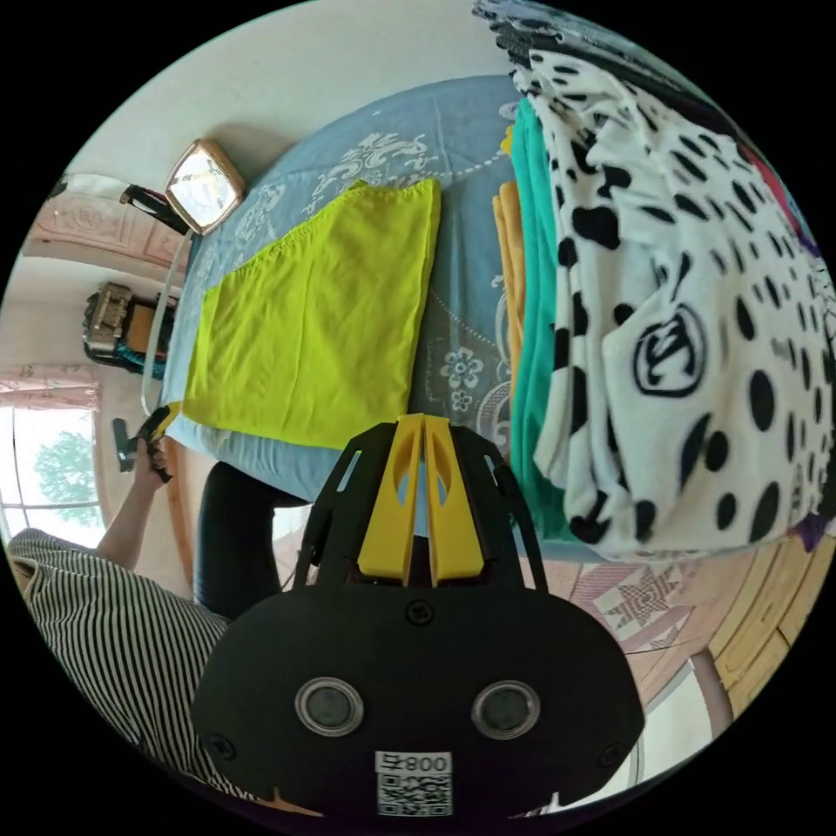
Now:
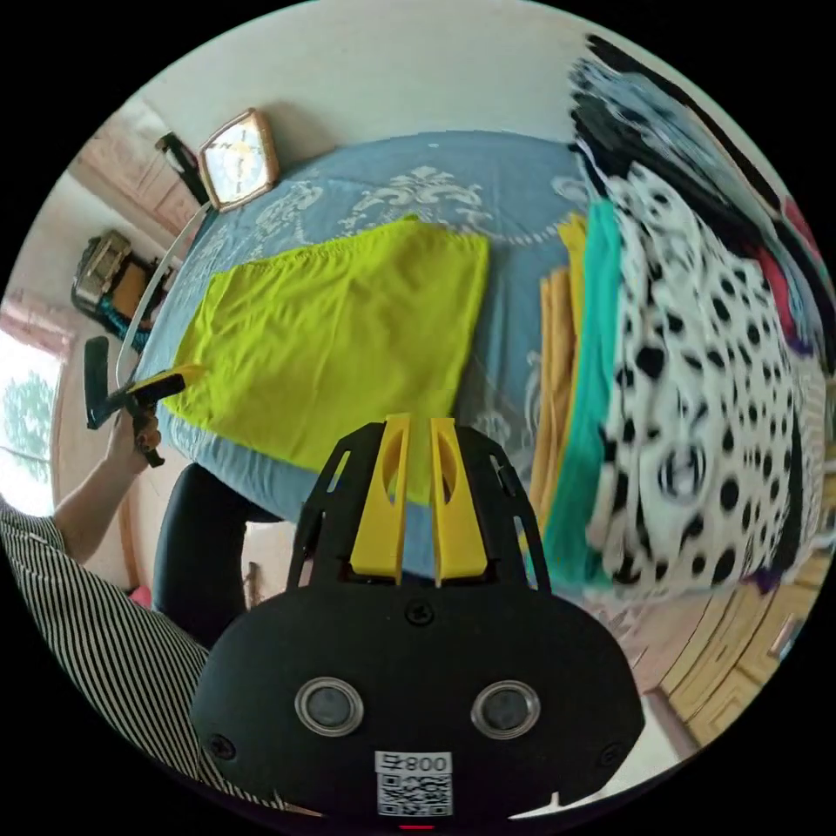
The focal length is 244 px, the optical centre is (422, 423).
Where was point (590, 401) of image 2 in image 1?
[542, 297]
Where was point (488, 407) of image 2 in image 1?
[455, 344]
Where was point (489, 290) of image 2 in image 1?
[442, 227]
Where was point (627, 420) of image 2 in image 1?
[574, 298]
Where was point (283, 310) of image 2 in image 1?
[264, 305]
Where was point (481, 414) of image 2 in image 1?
[448, 353]
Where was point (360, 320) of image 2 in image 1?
[322, 293]
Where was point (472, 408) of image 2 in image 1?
[438, 349]
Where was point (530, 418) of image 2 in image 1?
[503, 346]
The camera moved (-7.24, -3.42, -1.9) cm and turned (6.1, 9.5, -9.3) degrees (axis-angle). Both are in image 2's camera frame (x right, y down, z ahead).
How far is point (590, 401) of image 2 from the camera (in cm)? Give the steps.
In image 1: (542, 297)
Lens distortion: too large to triangulate
Depth ≈ 17.0 cm
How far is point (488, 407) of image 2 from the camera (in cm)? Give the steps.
In image 1: (455, 344)
Lens distortion: small
Without the rotation = (455, 344) rotated by (-6.1, -9.5, 9.3) degrees = (424, 375)
Parallax in x = 424 - 488 = -64 px
Pixels from centre = 424 - 422 = 2 px
Depth = (focal length · move right - pixels from centre · move ahead) / parallax = (244 · (-7.24) - 2 · (-1.9)) / (-64) = (-1766.56 - (-3.8)) / (-64) = -1762.76 / (-64) = 27.5 cm
